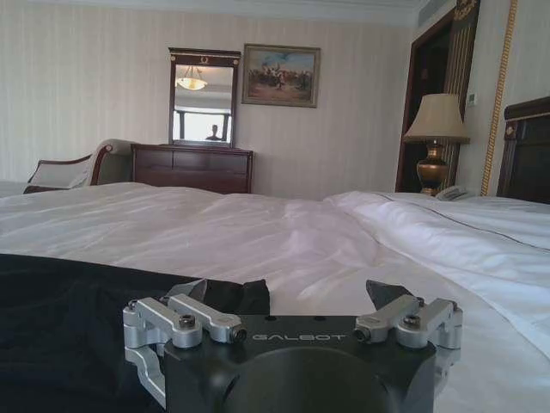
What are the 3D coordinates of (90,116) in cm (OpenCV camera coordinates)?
(-195.1, -100.6, 362.4)

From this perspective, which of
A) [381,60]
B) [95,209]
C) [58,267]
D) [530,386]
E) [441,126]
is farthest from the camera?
[381,60]

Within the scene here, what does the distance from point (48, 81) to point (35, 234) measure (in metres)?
3.768

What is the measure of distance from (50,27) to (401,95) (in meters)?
3.774

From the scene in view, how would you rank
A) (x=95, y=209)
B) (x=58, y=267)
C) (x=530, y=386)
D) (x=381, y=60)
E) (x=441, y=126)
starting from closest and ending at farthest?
(x=530, y=386) < (x=58, y=267) < (x=95, y=209) < (x=441, y=126) < (x=381, y=60)

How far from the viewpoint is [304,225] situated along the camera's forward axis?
915 millimetres

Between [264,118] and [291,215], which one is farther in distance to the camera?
[264,118]

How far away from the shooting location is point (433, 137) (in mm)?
2259

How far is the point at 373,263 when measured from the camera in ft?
2.098

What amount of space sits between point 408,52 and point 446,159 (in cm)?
163.5

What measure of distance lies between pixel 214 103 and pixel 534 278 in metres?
3.482

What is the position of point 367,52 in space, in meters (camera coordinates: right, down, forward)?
(1.019, -1.655, 3.518)

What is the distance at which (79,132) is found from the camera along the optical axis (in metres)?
3.646

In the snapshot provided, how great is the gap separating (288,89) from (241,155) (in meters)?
0.978

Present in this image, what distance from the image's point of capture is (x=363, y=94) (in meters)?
3.582

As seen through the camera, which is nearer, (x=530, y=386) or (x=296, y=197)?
(x=530, y=386)

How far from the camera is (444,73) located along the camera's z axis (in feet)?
10.428

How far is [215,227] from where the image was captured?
2.719 ft

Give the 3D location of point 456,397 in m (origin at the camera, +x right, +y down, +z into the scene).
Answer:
(0.163, 0.164, 0.291)

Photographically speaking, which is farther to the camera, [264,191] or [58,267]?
[264,191]

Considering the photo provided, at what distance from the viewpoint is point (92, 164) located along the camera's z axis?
2972 mm

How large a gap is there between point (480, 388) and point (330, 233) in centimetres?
53.7

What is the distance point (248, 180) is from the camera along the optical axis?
3.233 metres
